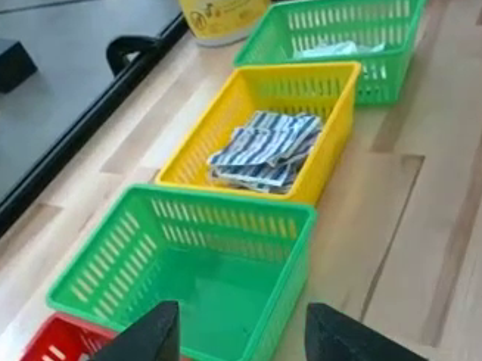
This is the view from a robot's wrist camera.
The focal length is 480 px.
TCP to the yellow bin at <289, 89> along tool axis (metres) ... 0.334
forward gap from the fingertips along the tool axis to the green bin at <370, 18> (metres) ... 0.398
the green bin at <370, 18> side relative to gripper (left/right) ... right
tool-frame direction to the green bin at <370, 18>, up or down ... up
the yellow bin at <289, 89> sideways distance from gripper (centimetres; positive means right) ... 6.5
